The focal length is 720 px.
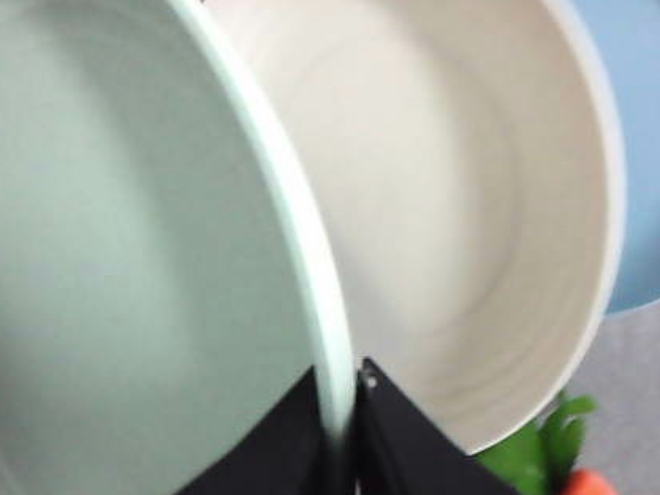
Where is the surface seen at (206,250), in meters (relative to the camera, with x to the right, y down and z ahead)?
(-0.027, 0.001, 0.157)

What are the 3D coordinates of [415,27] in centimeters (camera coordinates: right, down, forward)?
(2.9, -7.4, 24.1)

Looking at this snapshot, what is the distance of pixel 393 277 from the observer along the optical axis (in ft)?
0.88

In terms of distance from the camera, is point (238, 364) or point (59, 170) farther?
point (59, 170)

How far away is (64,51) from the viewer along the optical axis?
0.552ft

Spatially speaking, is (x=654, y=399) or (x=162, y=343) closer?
(x=162, y=343)

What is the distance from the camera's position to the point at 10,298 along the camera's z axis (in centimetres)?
20.5

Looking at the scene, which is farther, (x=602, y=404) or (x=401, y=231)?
(x=602, y=404)

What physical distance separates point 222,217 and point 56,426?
93 mm

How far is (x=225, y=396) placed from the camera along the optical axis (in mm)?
162

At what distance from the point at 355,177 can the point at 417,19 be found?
64 mm

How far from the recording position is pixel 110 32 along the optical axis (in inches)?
6.11

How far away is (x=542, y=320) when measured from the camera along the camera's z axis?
0.22 metres

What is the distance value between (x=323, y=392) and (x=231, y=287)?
0.05 metres

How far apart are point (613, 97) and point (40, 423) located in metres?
0.30

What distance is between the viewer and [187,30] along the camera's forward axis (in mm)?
107

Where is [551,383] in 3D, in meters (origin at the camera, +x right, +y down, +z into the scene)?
(0.067, 0.041, 0.217)

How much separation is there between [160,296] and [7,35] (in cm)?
7.4

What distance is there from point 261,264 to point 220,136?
0.088ft

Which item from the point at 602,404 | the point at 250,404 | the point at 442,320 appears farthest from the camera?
the point at 602,404

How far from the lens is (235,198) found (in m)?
0.15

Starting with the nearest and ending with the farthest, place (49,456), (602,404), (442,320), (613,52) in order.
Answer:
(49,456) < (442,320) < (613,52) < (602,404)

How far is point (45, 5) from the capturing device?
164 millimetres
